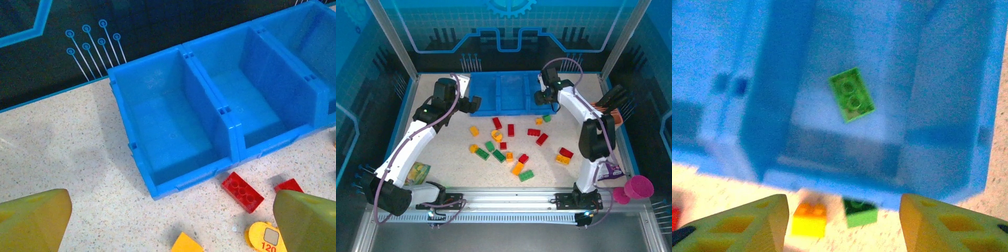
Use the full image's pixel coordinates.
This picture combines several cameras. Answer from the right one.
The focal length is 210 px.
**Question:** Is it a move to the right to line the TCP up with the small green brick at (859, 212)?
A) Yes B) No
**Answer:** A

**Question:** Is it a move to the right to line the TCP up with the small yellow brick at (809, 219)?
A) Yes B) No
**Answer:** B

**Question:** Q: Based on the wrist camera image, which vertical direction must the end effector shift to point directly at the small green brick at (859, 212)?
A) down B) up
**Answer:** A

